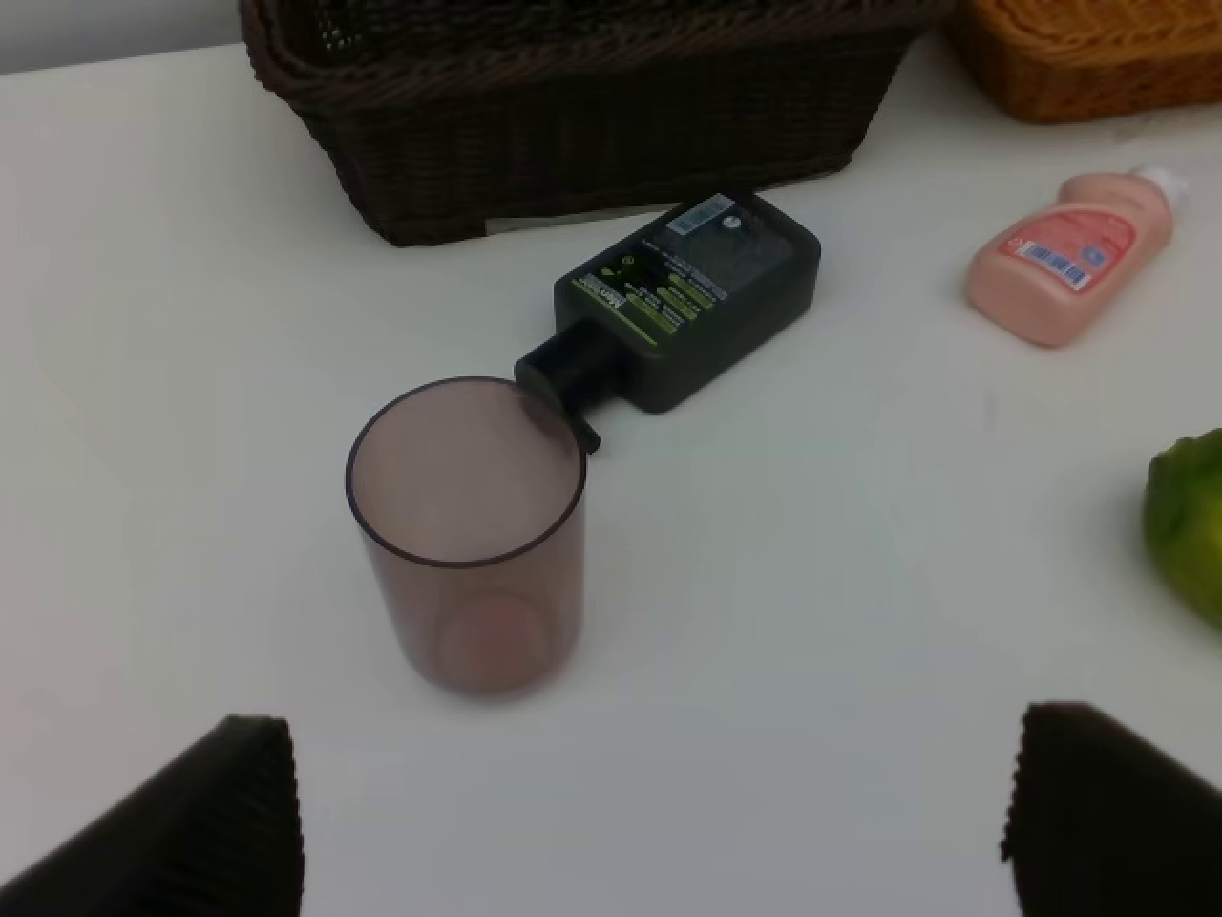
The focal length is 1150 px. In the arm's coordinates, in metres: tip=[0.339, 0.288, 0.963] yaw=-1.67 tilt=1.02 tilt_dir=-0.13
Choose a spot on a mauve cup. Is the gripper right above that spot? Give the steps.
Mauve cup: pixel (468, 537)
Spot straight below the gripper: below the picture
Gap right in the picture ~ -0.044 m
Gap up in the picture ~ 0.159 m
Picture right, in the arm's axes = (cos(yaw), sin(yaw)) = (cos(-1.67), sin(-1.67)) = (-0.099, -0.995)
Picture up, in the arm's axes = (-sin(yaw), cos(yaw)) = (0.995, -0.099)
Move = gap right * picture right + gap up * picture up = -0.044 * (-0.099, -0.995) + 0.159 * (0.995, -0.099) = (0.163, 0.028) m
Target = tip + move = (0.339, 0.288) + (0.163, 0.028) = (0.502, 0.316) m
Length of the move = sqrt(0.163**2 + 0.028**2) = 0.165 m
Lined up (within 0.02 m)? 0.165 >= 0.02, so no
